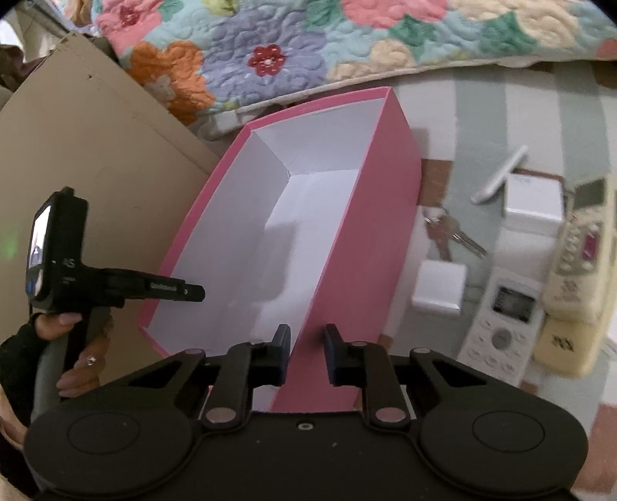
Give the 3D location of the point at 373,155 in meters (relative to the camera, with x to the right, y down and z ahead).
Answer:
(0.044, -0.069, 0.167)

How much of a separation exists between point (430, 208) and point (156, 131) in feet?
1.07

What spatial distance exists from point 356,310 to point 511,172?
21.5 centimetres

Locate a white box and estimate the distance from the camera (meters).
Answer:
[534, 204], 0.175 meters

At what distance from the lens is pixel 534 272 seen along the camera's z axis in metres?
0.18

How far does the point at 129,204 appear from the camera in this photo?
293mm

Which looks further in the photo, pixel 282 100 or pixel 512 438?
pixel 282 100

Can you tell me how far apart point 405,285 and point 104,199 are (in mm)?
338

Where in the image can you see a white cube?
(440, 287)

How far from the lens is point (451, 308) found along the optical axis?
20.3cm

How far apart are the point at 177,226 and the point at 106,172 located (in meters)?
0.12

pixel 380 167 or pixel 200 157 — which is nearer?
pixel 380 167

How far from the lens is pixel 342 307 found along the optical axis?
155 mm

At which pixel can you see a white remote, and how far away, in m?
(500, 328), 0.179 m

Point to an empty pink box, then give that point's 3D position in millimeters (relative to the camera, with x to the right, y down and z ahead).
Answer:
(366, 230), at (38, -21, 168)

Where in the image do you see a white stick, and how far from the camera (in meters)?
(500, 175), 0.214 meters

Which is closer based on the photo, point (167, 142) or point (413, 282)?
point (413, 282)

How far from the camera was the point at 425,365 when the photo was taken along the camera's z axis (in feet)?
0.25

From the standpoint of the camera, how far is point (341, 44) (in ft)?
0.87

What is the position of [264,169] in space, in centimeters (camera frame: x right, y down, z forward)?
(-4.9, -12.1, 34.3)

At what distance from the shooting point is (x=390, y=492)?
3.5 cm

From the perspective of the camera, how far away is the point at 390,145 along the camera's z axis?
0.19 m

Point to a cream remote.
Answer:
[579, 253]
